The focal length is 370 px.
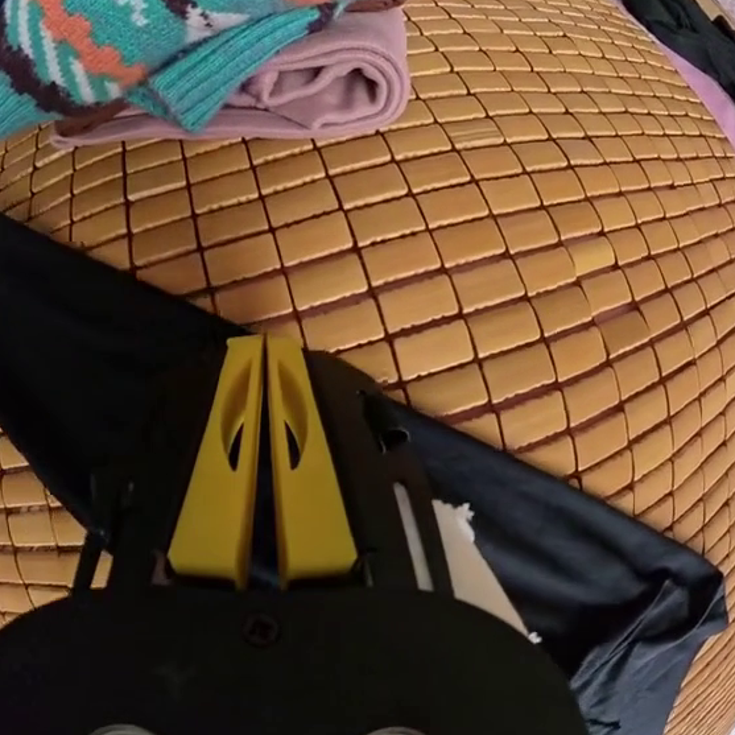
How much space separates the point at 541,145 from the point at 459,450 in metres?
0.172

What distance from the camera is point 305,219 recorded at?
0.542ft

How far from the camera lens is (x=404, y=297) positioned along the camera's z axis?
16.6 centimetres

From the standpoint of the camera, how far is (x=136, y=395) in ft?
0.464

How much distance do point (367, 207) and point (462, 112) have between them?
0.301 feet

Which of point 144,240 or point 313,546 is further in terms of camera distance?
point 144,240

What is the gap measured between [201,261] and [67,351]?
8.1 cm

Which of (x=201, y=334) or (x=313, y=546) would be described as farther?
(x=201, y=334)

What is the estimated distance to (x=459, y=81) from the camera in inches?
7.31

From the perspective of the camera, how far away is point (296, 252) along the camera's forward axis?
0.162 metres

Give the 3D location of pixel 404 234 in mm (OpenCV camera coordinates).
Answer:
(19, -62, 170)

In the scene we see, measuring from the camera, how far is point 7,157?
152 mm

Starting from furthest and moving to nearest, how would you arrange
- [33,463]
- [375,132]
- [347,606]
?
[375,132], [33,463], [347,606]

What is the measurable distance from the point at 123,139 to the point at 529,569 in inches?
11.99

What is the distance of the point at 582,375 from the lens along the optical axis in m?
0.170

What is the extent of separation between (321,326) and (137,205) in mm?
119

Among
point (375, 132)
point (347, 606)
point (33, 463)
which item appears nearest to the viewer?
point (347, 606)

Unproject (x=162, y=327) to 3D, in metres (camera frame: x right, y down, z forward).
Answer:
(-0.089, -0.017, 0.145)

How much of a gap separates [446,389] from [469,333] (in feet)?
0.088

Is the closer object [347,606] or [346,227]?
[347,606]

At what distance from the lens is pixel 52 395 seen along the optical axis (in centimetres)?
13.3

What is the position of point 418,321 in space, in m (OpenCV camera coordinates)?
(0.023, -0.020, 0.165)

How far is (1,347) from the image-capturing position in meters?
0.129
